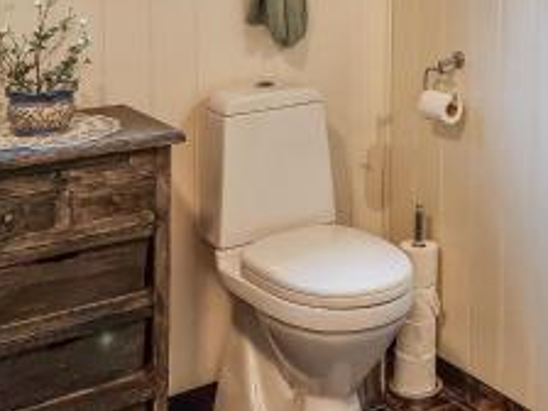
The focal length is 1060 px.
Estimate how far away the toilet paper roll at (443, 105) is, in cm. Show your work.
Edges: (417, 107), (464, 107)
True size: about 12.5 cm
Size in the image = 464 - 417 = 47 px
Distance = focal length * true size / size in the image = 1060 * 12.5 / 47 = 281.9 cm
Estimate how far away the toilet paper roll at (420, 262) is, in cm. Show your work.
Edges: (427, 239), (427, 287)
True size: about 13.6 cm
Size in the image = 287 - 239 = 48 px
Distance = focal length * true size / size in the image = 1060 * 13.6 / 48 = 300.3 cm
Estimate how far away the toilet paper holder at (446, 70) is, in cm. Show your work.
Edges: (422, 81), (466, 58)
True size: about 13.6 cm
Size in the image = sqrt((466 - 422)^2 + (81 - 58)^2) = 50 px
Distance = focal length * true size / size in the image = 1060 * 13.6 / 50 = 288.3 cm
